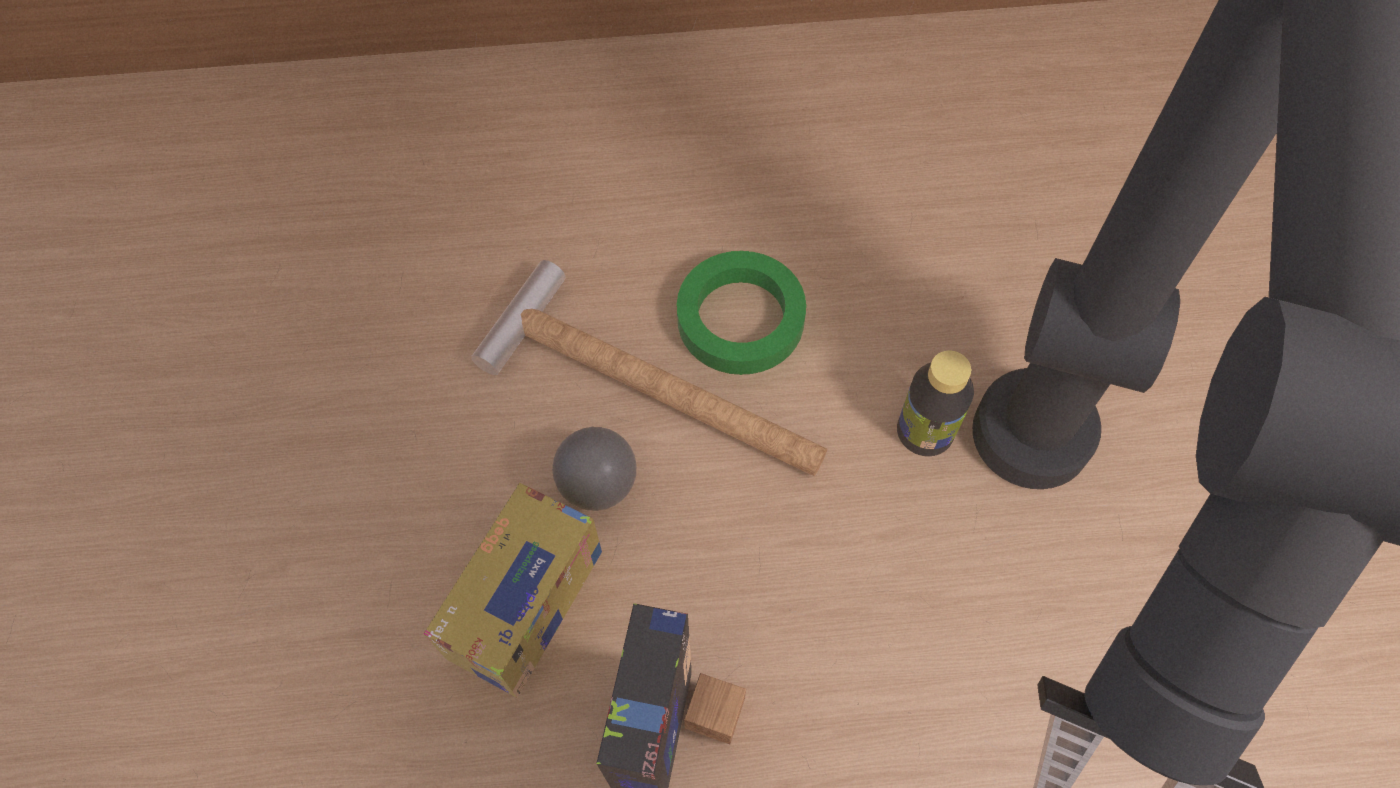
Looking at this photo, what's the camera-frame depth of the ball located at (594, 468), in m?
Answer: 0.840 m.
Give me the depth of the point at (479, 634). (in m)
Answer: 0.770 m.
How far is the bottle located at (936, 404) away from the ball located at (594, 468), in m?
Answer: 0.266 m.
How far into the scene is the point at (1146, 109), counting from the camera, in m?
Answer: 1.079 m.
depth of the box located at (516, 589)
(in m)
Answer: 0.785 m.
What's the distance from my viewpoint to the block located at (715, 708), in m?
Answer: 0.786 m.
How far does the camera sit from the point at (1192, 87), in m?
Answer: 0.557 m.
